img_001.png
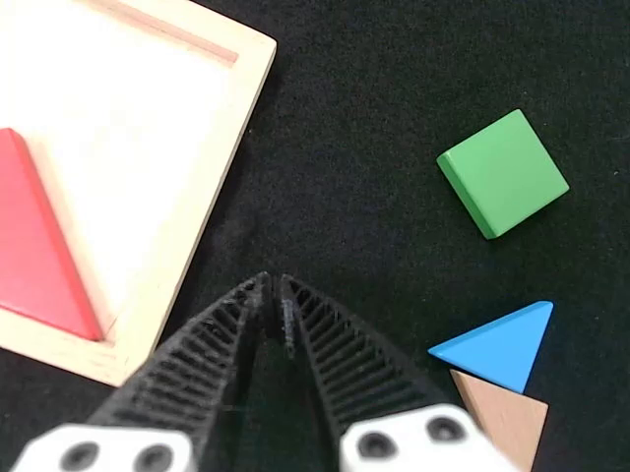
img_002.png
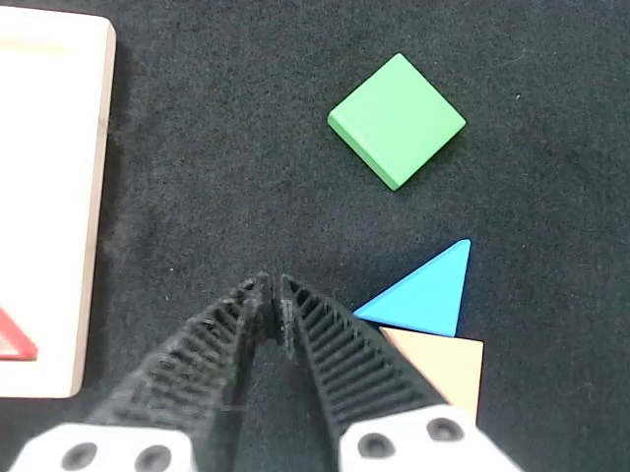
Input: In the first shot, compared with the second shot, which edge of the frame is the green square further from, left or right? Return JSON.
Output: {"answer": "left"}
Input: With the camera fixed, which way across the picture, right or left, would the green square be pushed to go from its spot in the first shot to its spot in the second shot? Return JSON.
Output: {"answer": "left"}
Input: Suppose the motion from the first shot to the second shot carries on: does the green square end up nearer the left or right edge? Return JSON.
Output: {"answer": "left"}
